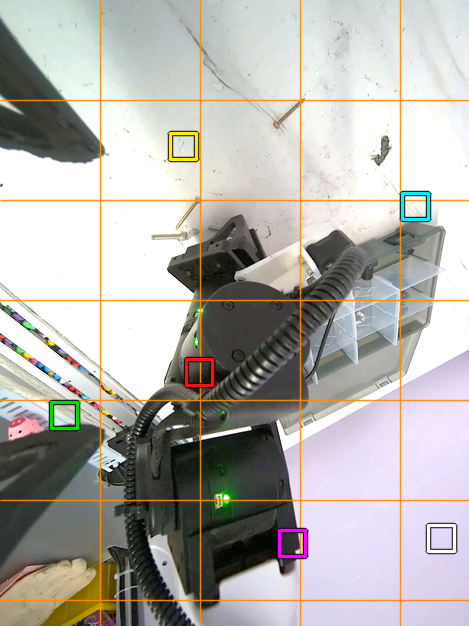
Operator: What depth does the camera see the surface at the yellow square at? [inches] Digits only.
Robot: 9.9
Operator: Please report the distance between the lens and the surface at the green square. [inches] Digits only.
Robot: 15.6
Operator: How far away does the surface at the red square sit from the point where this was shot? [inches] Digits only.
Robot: 5.7
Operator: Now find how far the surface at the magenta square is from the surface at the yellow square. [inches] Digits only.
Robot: 12.7
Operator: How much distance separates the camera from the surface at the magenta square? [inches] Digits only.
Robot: 6.5
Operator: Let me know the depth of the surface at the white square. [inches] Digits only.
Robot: 20.9
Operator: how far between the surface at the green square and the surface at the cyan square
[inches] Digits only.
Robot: 22.3
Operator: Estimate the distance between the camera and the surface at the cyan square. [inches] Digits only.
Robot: 14.8
